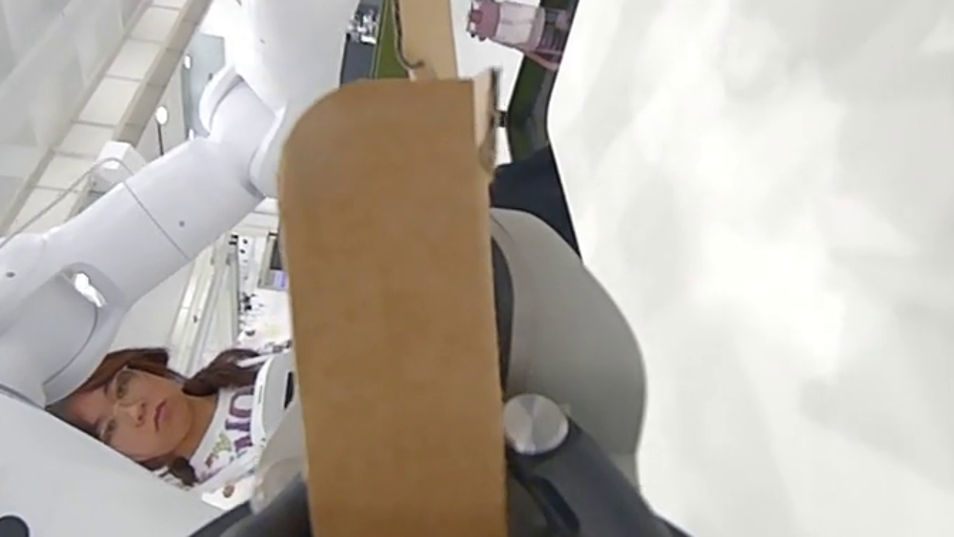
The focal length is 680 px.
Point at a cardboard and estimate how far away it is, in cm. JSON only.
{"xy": [383, 170], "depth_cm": 7.4}
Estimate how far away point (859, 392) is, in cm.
27.9
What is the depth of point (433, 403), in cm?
7.6
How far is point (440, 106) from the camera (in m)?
0.076
